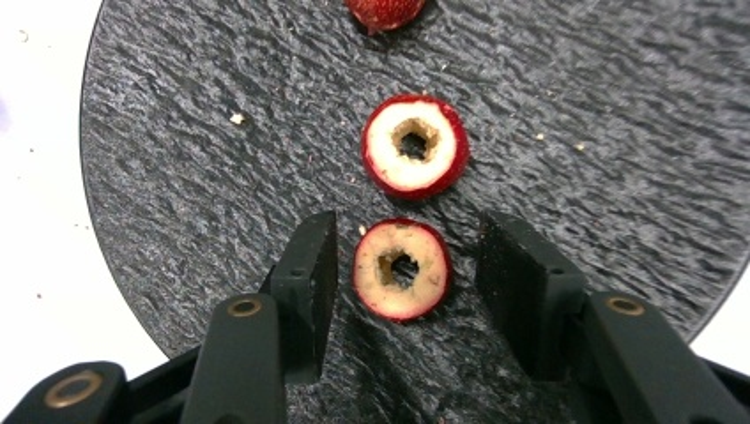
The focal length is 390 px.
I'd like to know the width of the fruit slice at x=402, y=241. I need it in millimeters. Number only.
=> 27
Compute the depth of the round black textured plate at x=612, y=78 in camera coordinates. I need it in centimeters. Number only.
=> 11.0
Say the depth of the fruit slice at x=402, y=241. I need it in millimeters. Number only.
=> 107
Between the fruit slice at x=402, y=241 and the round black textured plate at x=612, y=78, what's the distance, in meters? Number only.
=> 0.077
